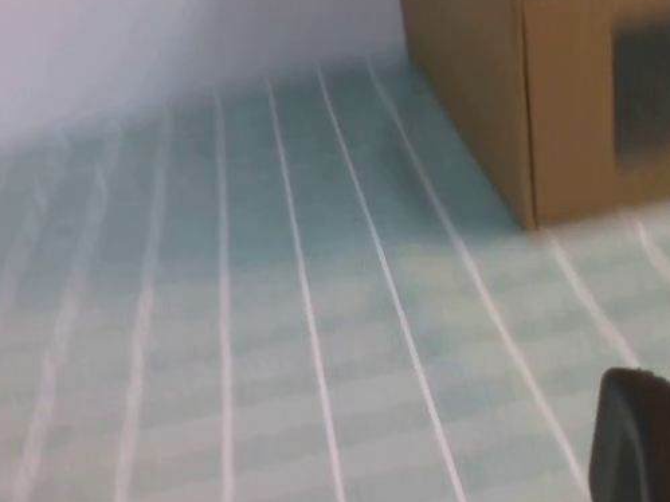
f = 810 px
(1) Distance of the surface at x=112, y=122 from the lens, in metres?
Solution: 0.706 metres
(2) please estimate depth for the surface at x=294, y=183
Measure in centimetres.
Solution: 55.6 centimetres
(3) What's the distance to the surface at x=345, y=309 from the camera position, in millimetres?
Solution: 418 millimetres
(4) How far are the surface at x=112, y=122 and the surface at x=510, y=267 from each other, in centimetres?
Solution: 41.6 centimetres
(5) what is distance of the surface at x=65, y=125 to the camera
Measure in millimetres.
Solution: 700 millimetres
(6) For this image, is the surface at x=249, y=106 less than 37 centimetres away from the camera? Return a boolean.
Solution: false
